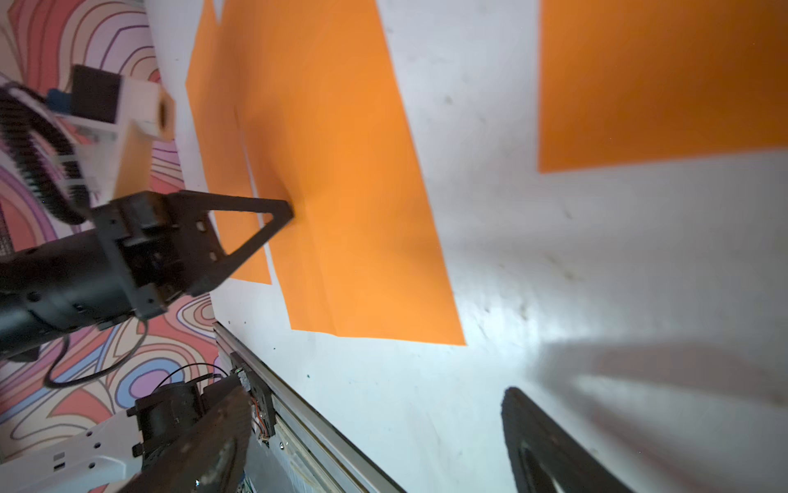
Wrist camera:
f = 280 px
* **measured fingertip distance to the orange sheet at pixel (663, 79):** 117 millimetres
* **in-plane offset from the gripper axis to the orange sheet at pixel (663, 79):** 70 millimetres right, 92 millimetres up
